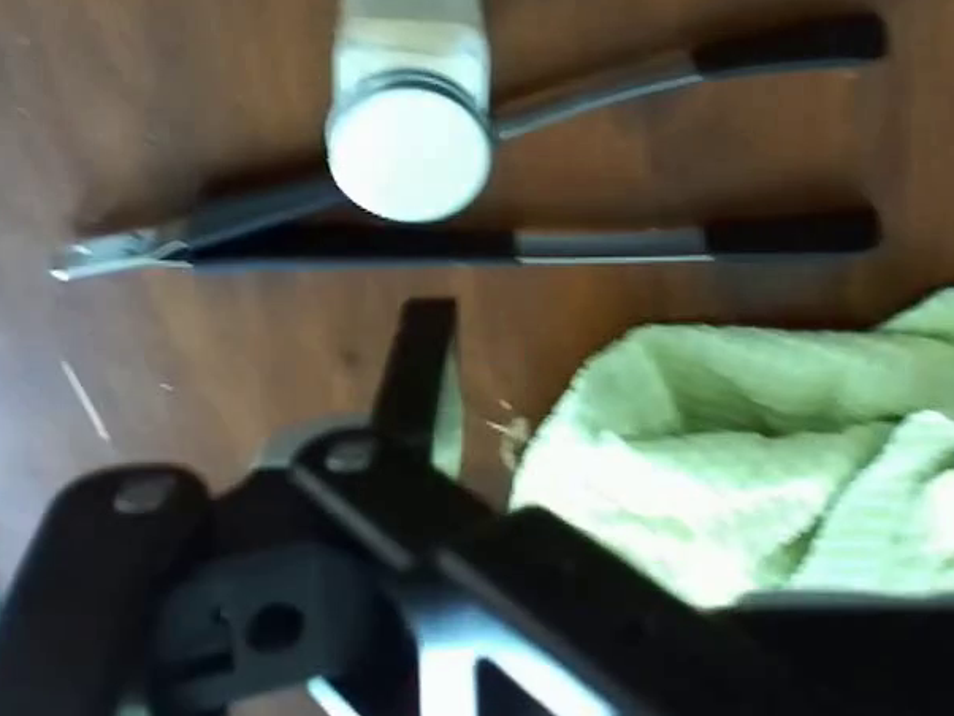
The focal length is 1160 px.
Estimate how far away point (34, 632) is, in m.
0.090
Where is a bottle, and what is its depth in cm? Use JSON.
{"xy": [412, 67], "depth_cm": 31.9}
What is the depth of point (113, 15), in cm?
39.6
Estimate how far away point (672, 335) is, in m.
0.488
